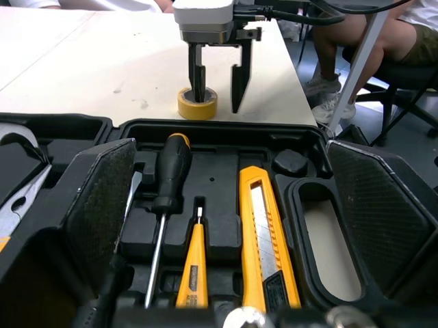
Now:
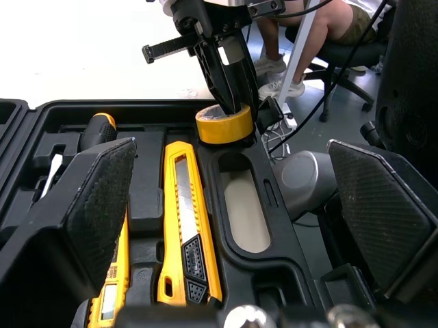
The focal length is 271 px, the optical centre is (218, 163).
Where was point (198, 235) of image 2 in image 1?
[280, 271]
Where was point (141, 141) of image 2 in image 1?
[216, 163]
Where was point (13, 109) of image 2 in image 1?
[100, 126]
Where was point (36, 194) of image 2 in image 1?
hidden
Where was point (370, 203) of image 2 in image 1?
on the gripper
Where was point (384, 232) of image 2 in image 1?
on the gripper
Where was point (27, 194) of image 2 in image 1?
hidden
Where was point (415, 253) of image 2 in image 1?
on the gripper
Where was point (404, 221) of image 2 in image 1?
on the gripper
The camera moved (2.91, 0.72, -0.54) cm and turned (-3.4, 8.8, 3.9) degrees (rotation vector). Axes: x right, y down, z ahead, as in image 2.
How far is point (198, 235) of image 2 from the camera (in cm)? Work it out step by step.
Same point in image 1: (280, 271)
Lens distortion: small
With the camera's turn undone = (280, 271) rotated by (3.4, -8.8, -3.9) degrees = (243, 248)
Shift in x = 243 − 198 = 45 px
Pixels from centre = 243 − 218 = 25 px
Depth = (focal length × move right − pixels from centre × move ahead) / shift = (271 × 2.91 − 25 × (-0.54)) / 45 = (788.61 − (-13.5)) / 45 = 802.11 / 45 = 17.8 cm
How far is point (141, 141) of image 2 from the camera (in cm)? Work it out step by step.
Same point in image 1: (216, 163)
Lens distortion: small
With the camera's turn undone = (216, 163) rotated by (3.4, -8.8, -3.9) degrees = (173, 148)
Shift in x = 173 − 141 = 32 px
Pixels from centre = 173 − 218 = -45 px
Depth = (focal length × move right − pixels from centre × move ahead) / shift = (271 × 2.91 − (-45) × (-0.54)) / 32 = (788.61 − 24.3) / 32 = 764.31 / 32 = 23.9 cm
